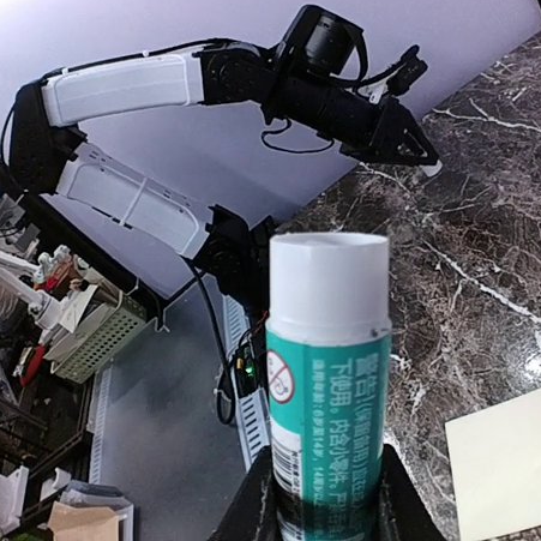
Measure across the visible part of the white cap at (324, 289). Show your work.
Actual span ≈ 1.9 cm
Edges: (271, 289), (388, 289)
Span in pixels = 388 - 271 = 117 px
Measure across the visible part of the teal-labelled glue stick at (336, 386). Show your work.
Actual span ≈ 2.1 cm
Edges: (269, 386), (386, 386)
Span in pixels = 386 - 269 = 117 px
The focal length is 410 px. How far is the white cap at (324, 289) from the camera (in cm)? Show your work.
Distance from the camera = focal length × actual span / span in pixels = 410 × 1.9 / 117 = 6.7 cm
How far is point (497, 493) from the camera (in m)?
0.258
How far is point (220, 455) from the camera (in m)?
0.448
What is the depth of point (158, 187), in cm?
46.6
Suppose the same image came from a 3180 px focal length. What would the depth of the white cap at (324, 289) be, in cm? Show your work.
Distance from the camera = focal length × actual span / span in pixels = 3180 × 1.9 / 117 = 51.6 cm
